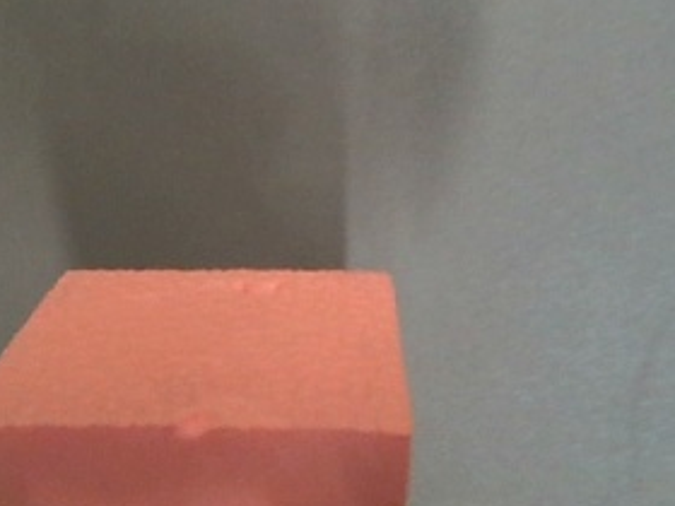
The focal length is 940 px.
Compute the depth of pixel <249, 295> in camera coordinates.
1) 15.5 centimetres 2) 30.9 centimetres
1
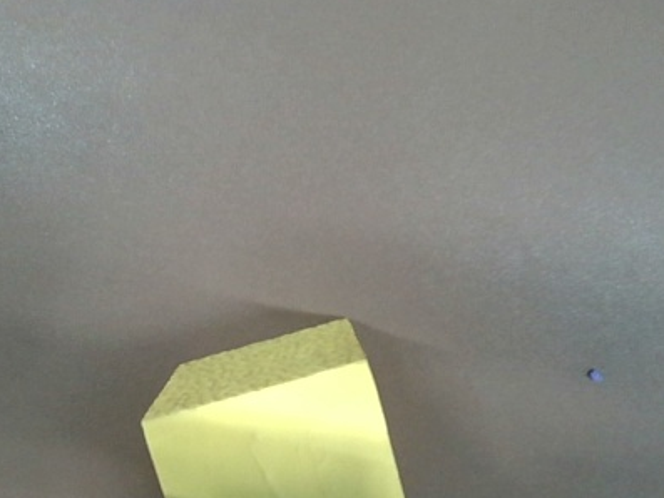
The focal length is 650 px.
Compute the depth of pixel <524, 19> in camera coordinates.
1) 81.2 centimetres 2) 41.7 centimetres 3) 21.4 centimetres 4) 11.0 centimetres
3
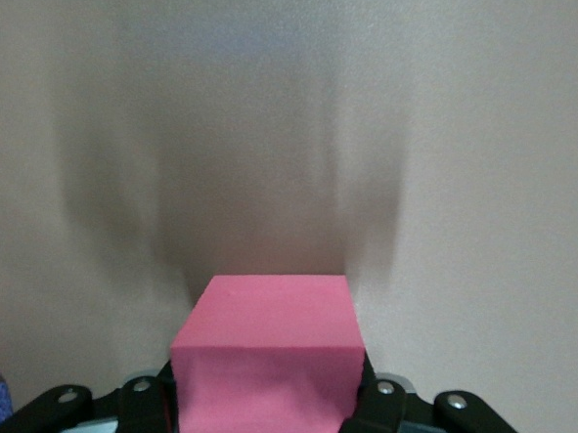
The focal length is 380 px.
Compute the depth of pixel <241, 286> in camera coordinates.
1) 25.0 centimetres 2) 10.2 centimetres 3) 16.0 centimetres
3
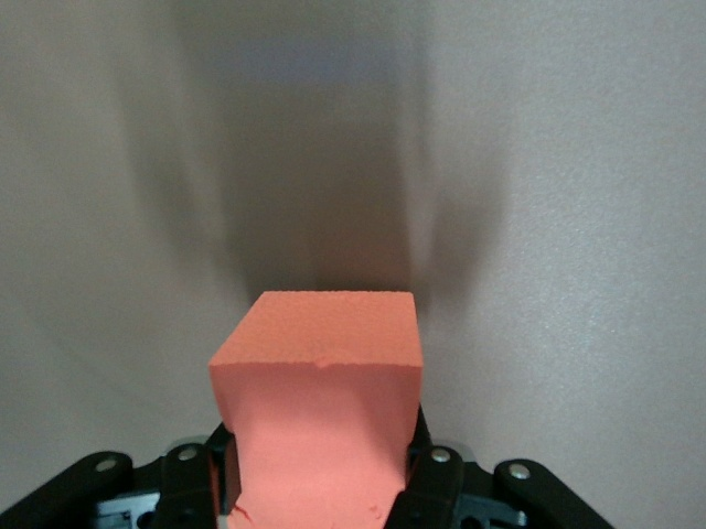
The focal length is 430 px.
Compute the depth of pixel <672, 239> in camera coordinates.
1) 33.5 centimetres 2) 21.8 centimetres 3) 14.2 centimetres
3
